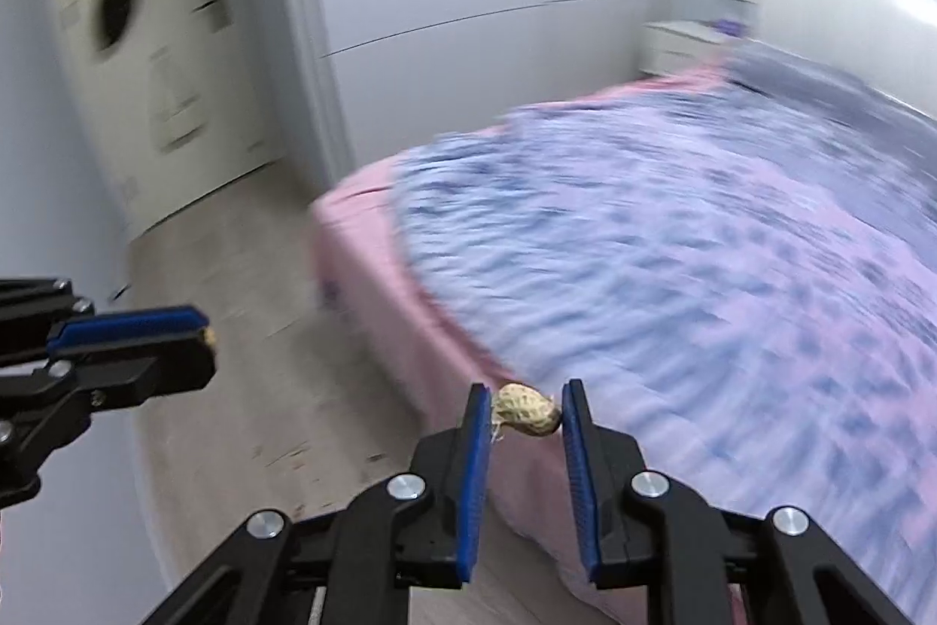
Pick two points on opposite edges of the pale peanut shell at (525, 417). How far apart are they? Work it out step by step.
True size ≈ 1.4 cm
Edges: (525, 435), (527, 386)
Apparent size = √((527 - 525)² + (435 - 386)²) = 49 px
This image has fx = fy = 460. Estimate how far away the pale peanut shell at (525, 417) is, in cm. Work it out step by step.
Depth = focal length × true size / apparent size = 460 × 1.4 / 49 = 13.1 cm
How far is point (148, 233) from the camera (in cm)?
168.1
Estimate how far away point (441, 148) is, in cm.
90.7
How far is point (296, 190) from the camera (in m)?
1.82
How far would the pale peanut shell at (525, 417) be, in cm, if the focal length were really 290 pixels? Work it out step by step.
Depth = focal length × true size / apparent size = 290 × 1.4 / 49 = 8.3 cm
